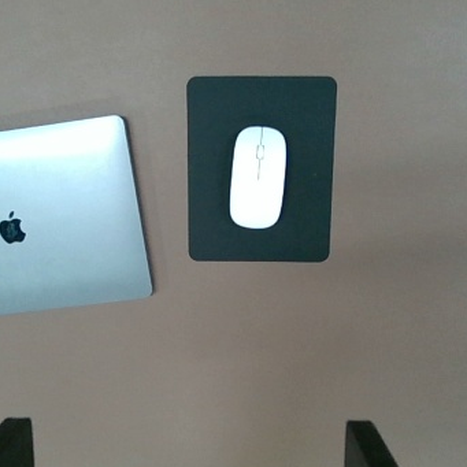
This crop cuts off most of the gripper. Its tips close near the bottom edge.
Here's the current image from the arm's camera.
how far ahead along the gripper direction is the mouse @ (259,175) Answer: 42.8 centimetres along the approach axis.
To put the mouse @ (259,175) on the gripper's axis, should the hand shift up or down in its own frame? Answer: It's up in the gripper's frame.
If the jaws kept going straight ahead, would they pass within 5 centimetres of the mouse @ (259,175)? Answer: No.
